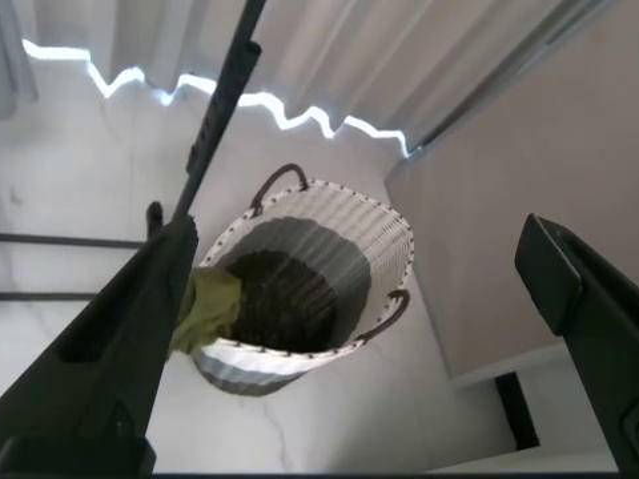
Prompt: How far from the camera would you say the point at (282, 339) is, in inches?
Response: It's about 45.2 in away.

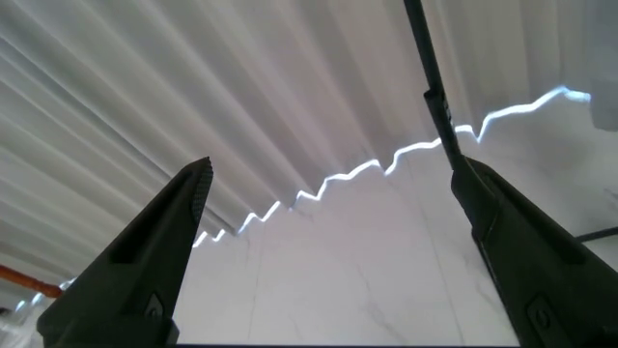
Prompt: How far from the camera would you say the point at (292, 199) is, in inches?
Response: It's about 64.0 in away.

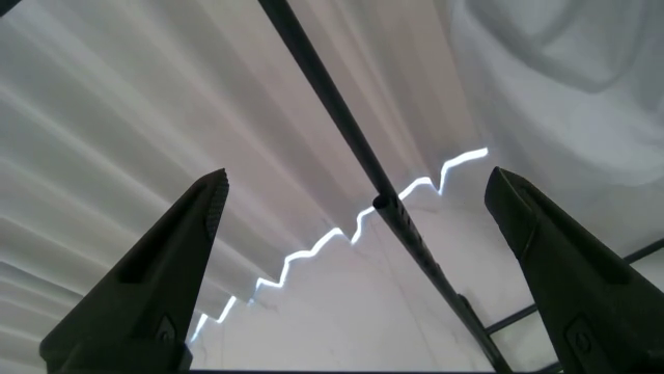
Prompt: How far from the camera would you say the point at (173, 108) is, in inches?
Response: It's about 38.2 in away.

